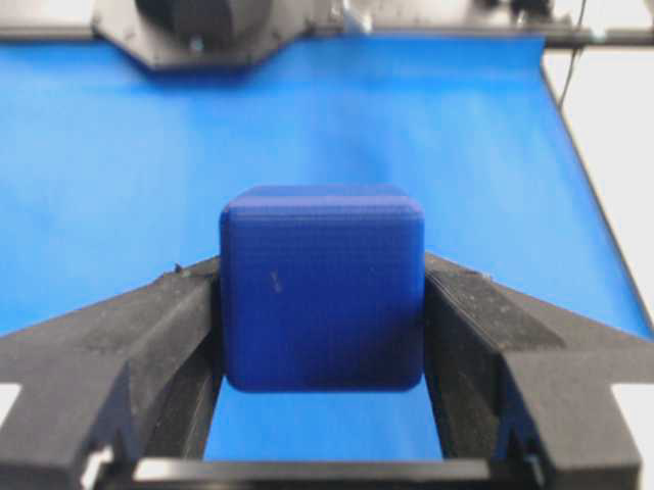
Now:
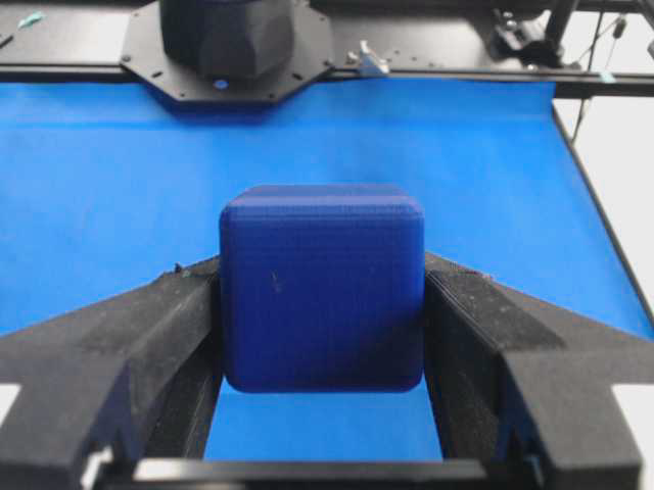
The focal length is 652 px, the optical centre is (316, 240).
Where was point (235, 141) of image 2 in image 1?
[212, 106]
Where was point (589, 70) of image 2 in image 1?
[580, 24]
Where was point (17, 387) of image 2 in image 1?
on the gripper
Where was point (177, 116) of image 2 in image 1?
[152, 81]
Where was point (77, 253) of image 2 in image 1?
[50, 230]
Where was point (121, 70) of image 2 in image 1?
[92, 32]
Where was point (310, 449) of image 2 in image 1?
[291, 429]
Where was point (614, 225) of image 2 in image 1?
[602, 190]
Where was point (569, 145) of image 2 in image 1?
[558, 107]
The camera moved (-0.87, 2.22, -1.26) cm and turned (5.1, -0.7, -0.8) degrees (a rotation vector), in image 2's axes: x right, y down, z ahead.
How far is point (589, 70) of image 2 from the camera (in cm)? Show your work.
Same point in image 1: (580, 24)
Lens distortion: small
With the camera's turn undone = (580, 24) rotated by (-5.1, 0.7, 0.8) degrees = (585, 89)
Parallax in y = 89 - 70 = 19 px
Pixels from centre = 89 - 240 = -151 px
Depth = (focal length * move down - pixels from centre * move ahead) / parallax = (652 * 2.22 - (-151) * (-1.26)) / 19 = (1447.44 - 190.26) / 19 = 1257.18 / 19 = 66.2 cm
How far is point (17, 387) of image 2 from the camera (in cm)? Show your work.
Same point in image 1: it moves with the camera, so can't triangulate
Estimated depth ~ 9.0 cm
